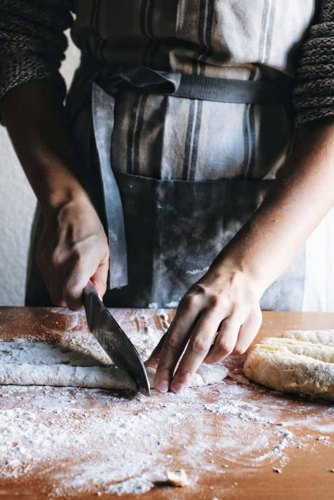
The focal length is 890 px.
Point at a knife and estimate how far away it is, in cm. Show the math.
Location: (114, 339)
Opposite edges: (84, 288), (150, 395)
Span in the image = √((150 - 84)² + (395 - 288)²) = 126 px
Physical span ≈ 17.0 cm
Depth = focal length · physical span / span in the image = 890 · 17.0 / 126 = 120.1 cm
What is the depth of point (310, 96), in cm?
132.9
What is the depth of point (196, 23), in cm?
134.8
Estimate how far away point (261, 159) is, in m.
1.446
